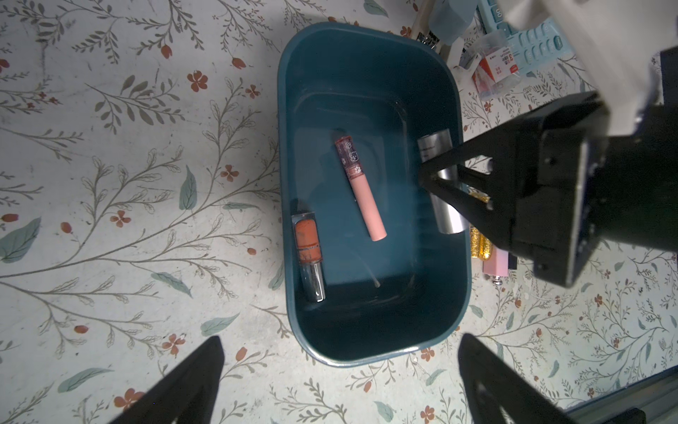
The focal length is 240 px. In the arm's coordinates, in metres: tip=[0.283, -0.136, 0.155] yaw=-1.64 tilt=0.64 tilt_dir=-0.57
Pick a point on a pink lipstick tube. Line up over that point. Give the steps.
Pink lipstick tube: at (347, 152)
Spot straight below the gripper: (289, 280)
Error right in the picture: about 0.051 m
Error up in the picture: about 0.116 m
Picture right, in the arm's axes = (cos(yaw), sin(yaw)) = (cos(-1.64), sin(-1.64)) = (-0.069, -0.998)
Picture up, in the arm's axes = (-sin(yaw), cos(yaw)) = (0.998, -0.069)
Move = error right * picture right + error up * picture up = 0.051 * (-0.069, -0.998) + 0.116 * (0.998, -0.069) = (0.112, -0.059) m
New position = tip + move = (0.283, -0.136) + (0.112, -0.059) = (0.395, -0.195) m
Distance to move = sqrt(0.112^2 + (-0.059)^2) = 0.127 m
Already lined up (within 0.02 m)? 0.127 >= 0.02, so no
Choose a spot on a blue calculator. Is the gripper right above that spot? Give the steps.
Blue calculator: at (537, 46)
Spot straight below the gripper: (289, 280)
Error right in the picture: about 0.331 m
Error up in the picture: about 0.282 m
Picture right, in the arm's axes = (cos(yaw), sin(yaw)) = (cos(-1.64), sin(-1.64)) = (-0.069, -0.998)
Picture up, in the arm's axes = (-sin(yaw), cos(yaw)) = (0.998, -0.069)
Move = error right * picture right + error up * picture up = 0.331 * (-0.069, -0.998) + 0.282 * (0.998, -0.069) = (0.259, -0.350) m
New position = tip + move = (0.283, -0.136) + (0.259, -0.350) = (0.542, -0.486) m
Distance to move = sqrt(0.259^2 + (-0.350)^2) = 0.435 m
Lined up (within 0.02 m)? 0.435 >= 0.02, so no
